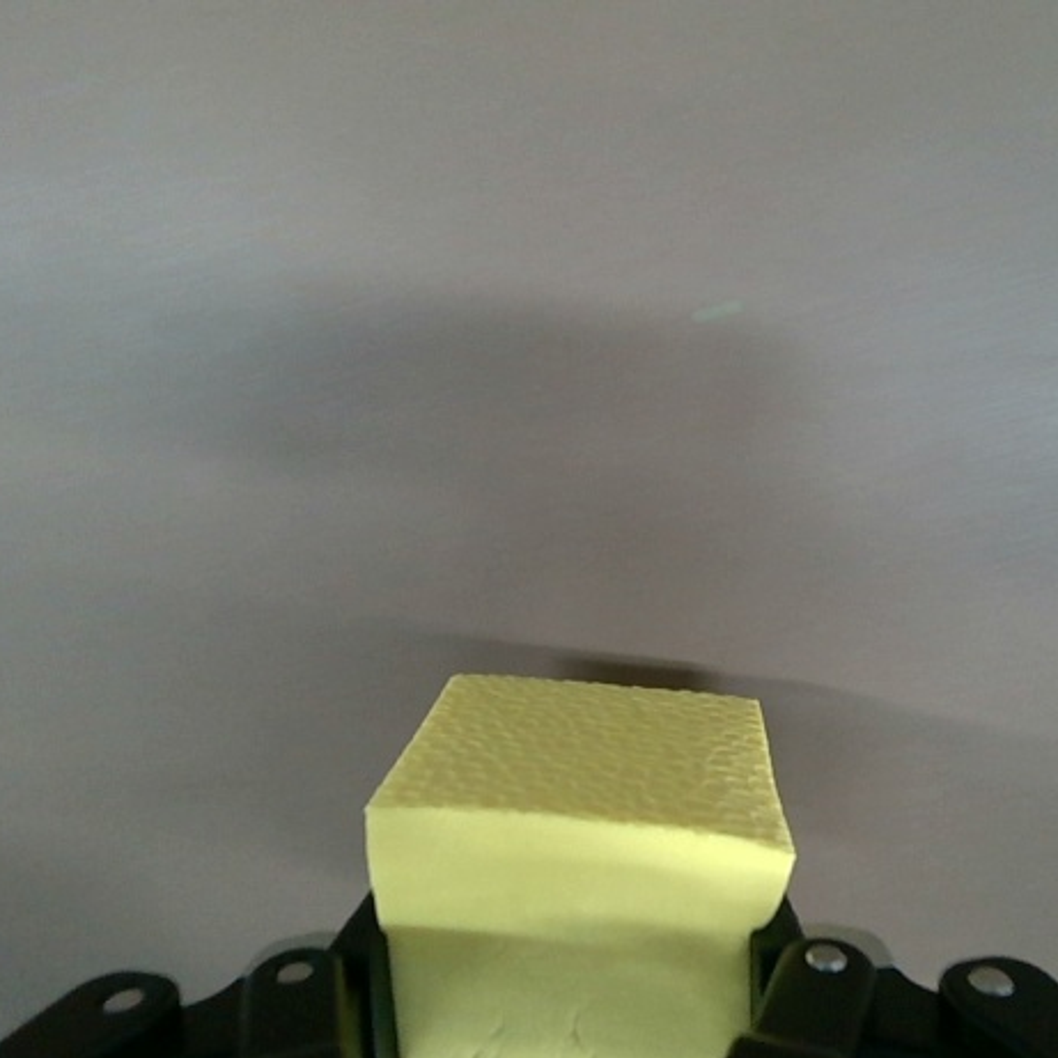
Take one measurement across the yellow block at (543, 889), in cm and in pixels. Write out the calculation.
True size ≈ 5.4 cm
Endpoints: (372, 889), (783, 889)
Size in pixels = 783 − 372 = 411 px
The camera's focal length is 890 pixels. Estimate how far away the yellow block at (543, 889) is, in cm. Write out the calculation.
Distance = focal length × true size ÷ size in pixels = 890 × 5.4 ÷ 411 = 11.7 cm
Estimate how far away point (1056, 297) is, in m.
0.178
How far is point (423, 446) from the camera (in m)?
0.196
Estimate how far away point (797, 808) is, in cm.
20.2
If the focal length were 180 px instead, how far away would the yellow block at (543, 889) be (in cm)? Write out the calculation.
Distance = focal length × true size ÷ size in pixels = 180 × 5.4 ÷ 411 = 2.4 cm
